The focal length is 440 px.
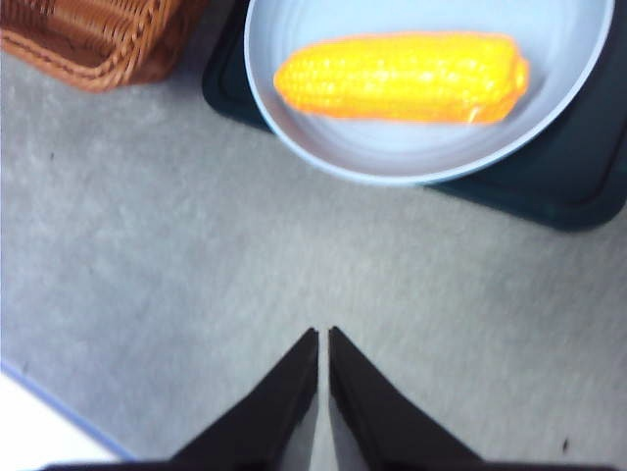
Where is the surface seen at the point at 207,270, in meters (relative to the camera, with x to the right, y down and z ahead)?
(-0.075, 0.024, 0.290)

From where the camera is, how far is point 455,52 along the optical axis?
212 mm

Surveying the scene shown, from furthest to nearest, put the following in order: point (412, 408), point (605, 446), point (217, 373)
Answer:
point (217, 373), point (605, 446), point (412, 408)

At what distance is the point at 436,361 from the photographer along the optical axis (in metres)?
0.239

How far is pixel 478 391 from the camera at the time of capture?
0.231 metres

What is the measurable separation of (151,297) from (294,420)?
0.813 feet

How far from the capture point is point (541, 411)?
221 mm

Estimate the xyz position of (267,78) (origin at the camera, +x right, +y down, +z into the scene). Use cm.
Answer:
(-3.2, -9.4, 26.8)

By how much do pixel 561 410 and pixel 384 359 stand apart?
0.090 m

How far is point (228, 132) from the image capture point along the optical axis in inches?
11.96

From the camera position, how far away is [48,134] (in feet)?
1.163

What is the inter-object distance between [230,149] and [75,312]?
0.527 ft

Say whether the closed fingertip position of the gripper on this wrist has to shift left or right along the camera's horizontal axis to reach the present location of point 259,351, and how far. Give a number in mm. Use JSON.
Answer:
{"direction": "left", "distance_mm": 39}

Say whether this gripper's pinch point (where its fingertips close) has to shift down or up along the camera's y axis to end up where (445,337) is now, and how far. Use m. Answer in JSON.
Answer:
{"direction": "down", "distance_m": 0.026}

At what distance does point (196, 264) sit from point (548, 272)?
0.210 metres

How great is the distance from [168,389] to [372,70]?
228mm

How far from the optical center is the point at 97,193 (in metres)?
0.329

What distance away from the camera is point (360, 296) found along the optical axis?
0.846 feet

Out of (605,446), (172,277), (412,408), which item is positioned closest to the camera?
(412,408)

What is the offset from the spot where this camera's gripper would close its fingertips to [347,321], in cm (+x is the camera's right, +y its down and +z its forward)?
(1.4, 2.1, 13.4)

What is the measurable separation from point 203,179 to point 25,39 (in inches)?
5.74

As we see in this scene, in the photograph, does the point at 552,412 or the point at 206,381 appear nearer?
the point at 552,412

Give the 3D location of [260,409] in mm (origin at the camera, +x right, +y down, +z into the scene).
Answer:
(-11, 31, 78)

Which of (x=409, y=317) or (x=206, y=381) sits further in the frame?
(x=206, y=381)

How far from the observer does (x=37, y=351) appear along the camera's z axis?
1.051 ft

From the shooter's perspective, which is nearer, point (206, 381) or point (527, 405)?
point (527, 405)

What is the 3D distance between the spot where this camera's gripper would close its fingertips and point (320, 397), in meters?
0.145
